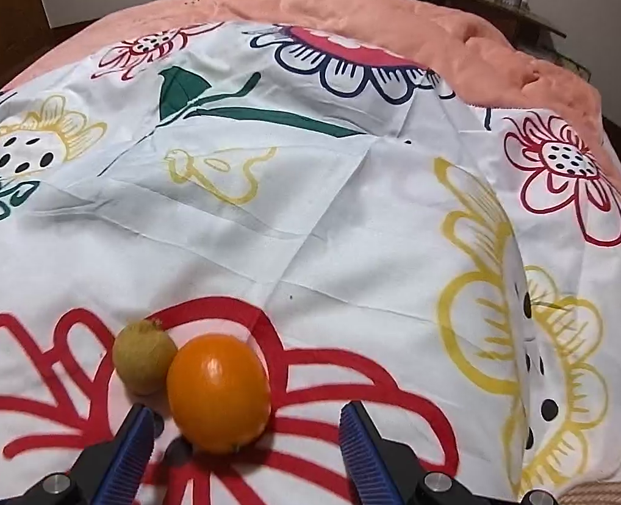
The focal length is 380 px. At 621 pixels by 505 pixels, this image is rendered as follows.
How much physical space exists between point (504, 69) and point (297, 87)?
649mm

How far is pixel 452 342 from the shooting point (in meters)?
0.14

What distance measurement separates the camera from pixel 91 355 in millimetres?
135

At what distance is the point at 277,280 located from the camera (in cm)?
16.4

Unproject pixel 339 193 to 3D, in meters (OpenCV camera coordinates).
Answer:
(0.015, -0.030, 0.191)

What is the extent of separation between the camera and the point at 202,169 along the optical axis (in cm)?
18.6

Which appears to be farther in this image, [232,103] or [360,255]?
[232,103]

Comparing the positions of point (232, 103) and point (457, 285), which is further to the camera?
point (232, 103)

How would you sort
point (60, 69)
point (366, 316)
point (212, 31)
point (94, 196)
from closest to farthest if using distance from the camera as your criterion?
point (366, 316), point (94, 196), point (212, 31), point (60, 69)

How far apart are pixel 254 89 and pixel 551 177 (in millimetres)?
316

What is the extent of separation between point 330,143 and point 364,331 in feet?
0.41

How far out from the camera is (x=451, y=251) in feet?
0.57

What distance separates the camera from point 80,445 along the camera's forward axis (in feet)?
0.36

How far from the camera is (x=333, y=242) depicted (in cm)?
17.4

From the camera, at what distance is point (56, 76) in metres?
0.45

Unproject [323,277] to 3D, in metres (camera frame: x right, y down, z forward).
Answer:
(0.006, 0.011, 0.163)

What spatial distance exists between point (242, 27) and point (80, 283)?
388 mm

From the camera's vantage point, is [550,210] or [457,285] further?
[550,210]

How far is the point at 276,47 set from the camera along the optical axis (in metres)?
0.34

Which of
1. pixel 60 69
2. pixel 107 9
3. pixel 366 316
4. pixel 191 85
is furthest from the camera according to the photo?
pixel 107 9

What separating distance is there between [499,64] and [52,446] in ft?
3.15

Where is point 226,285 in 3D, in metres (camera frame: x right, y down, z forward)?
(-0.037, 0.014, 0.163)

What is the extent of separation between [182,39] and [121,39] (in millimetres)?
527
